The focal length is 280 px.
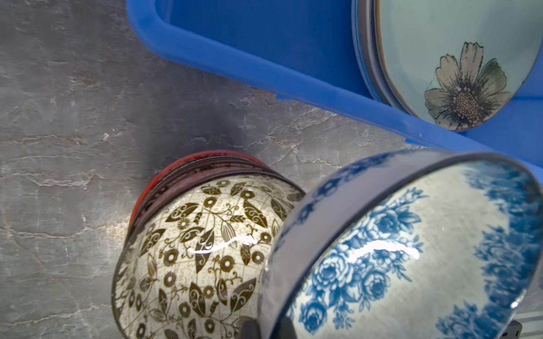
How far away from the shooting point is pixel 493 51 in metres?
0.282

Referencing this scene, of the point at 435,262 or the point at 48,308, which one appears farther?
the point at 48,308

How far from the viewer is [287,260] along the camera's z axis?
79mm

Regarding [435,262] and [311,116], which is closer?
[435,262]

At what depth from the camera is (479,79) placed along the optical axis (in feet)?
0.926

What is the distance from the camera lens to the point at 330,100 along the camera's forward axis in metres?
0.159

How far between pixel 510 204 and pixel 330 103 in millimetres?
89

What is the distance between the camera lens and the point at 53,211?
0.206 m

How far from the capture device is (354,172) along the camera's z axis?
0.087m

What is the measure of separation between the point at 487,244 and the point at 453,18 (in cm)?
21.6

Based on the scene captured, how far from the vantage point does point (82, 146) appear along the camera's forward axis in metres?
0.205

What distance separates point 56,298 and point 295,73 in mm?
248

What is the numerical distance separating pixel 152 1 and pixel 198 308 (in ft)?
0.549

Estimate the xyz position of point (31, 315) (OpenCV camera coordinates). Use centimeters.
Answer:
(-19.4, 11.0, 21.6)

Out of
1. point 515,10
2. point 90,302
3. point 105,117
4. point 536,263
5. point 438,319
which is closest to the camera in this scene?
point 536,263

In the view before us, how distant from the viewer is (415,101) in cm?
25.0

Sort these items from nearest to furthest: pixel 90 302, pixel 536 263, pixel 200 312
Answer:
pixel 536 263
pixel 200 312
pixel 90 302

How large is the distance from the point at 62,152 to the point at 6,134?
0.112 ft

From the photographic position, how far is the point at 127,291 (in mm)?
135

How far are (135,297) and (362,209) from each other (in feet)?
0.431

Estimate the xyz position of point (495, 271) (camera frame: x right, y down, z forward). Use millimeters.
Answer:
(97, 42, 125)

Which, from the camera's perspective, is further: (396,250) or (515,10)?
(515,10)

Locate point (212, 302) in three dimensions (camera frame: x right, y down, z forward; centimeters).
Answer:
(-4.1, 8.6, 19.1)
